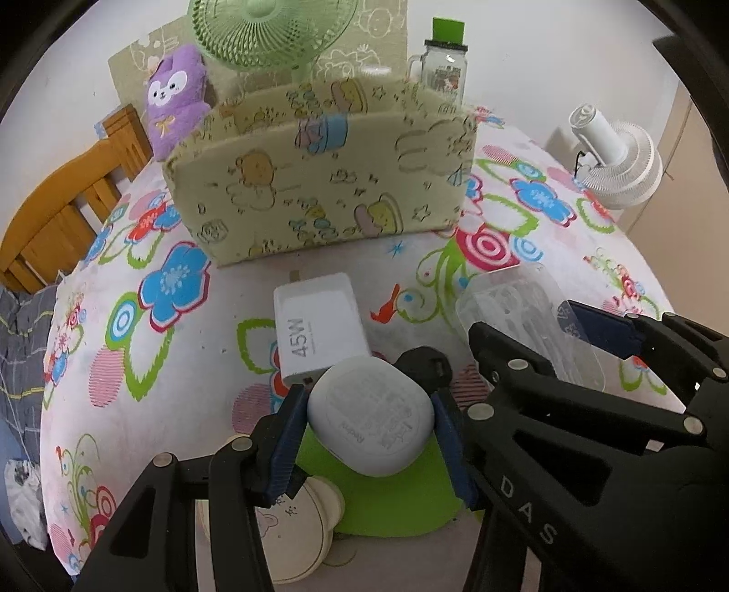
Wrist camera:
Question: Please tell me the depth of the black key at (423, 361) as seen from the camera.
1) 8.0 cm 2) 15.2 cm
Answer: 2) 15.2 cm

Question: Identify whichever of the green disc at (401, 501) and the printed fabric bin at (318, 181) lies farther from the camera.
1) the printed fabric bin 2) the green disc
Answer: 1) the printed fabric bin

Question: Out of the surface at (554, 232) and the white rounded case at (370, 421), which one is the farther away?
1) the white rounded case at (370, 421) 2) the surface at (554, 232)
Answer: 2) the surface at (554, 232)

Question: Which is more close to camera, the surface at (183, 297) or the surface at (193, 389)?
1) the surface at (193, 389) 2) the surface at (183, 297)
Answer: 1) the surface at (193, 389)

